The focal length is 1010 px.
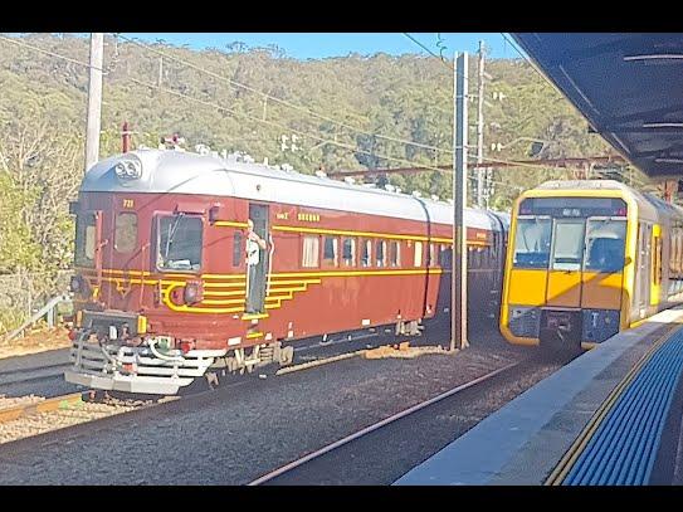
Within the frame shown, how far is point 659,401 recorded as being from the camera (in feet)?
27.1

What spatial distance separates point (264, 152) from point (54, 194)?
2148cm

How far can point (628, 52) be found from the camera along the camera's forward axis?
916cm

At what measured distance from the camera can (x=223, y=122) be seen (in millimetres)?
45247

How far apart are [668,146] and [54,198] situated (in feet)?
40.0

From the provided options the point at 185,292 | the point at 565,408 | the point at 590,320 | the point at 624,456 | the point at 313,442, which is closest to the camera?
the point at 624,456

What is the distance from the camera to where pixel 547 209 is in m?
14.6

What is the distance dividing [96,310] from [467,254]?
9784 millimetres

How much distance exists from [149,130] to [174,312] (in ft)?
93.1

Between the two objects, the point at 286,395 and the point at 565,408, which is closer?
the point at 565,408

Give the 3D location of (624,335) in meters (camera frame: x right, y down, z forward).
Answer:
(3.87, 1.08, 13.70)

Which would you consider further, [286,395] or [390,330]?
[390,330]

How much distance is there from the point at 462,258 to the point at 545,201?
3011mm

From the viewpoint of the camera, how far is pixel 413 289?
16917 millimetres

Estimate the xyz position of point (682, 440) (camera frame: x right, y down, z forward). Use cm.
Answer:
(232, 126, 681)

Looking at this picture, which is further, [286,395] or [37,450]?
[286,395]

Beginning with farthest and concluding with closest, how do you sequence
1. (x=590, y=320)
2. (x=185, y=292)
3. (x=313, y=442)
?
(x=590, y=320) → (x=185, y=292) → (x=313, y=442)

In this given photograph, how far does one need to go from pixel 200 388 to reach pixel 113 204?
2.43 meters

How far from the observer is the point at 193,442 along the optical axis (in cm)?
918

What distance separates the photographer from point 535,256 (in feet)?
47.8

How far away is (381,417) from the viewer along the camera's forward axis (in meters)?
10.7

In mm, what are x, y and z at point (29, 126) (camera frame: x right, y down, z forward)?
(-7387, -3068, 24007)

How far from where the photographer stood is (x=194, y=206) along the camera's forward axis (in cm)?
1122
